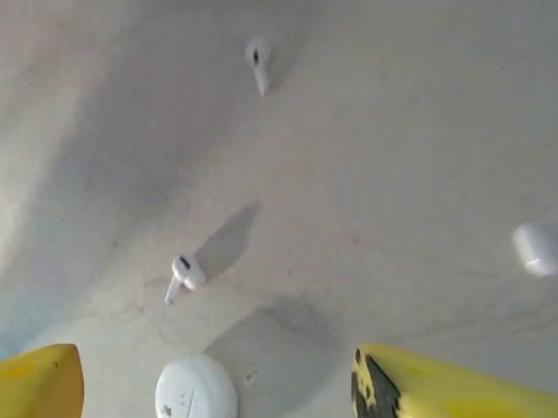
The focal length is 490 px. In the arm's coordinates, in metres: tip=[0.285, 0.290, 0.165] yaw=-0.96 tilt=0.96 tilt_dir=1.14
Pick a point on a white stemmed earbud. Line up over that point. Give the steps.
White stemmed earbud: pixel (259, 51)
Where the gripper would land: (420, 358)
Gap right in the image ≈ -0.061 m
Gap up in the image ≈ 0.169 m
Image right, in the arm's axes = (cos(yaw), sin(yaw)) = (cos(-0.96), sin(-0.96)) = (0.574, -0.819)
Image up, in the arm's axes = (-sin(yaw), cos(yaw)) = (0.819, 0.574)
Move = gap right × image right + gap up × image up = -0.061 × (0.574, -0.819) + 0.169 × (0.819, 0.574) = (0.103, 0.147) m
New position = tip + move = (0.285, 0.290) + (0.103, 0.147) = (0.388, 0.437) m
Length of the move = √(0.103² + 0.147²) = 0.179 m
Lined up before moving (within 0.02 m)? 0.179 ≥ 0.02, so no
